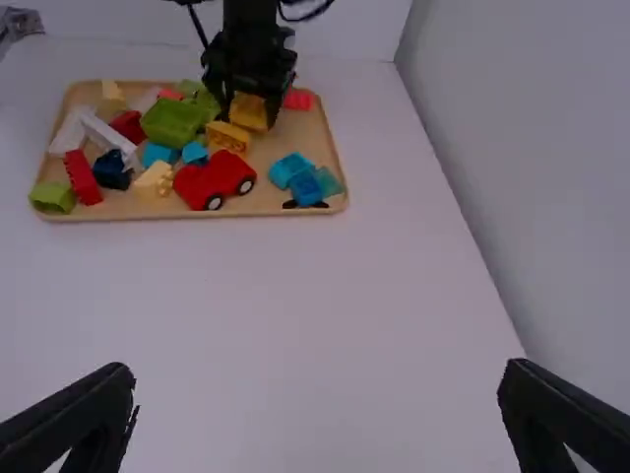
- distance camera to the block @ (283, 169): 0.51 m.
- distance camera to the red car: 0.46 m.
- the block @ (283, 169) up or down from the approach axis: Down.
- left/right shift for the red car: Left 0.14 m.
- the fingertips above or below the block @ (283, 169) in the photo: Below.
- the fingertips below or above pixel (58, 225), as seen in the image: Below.
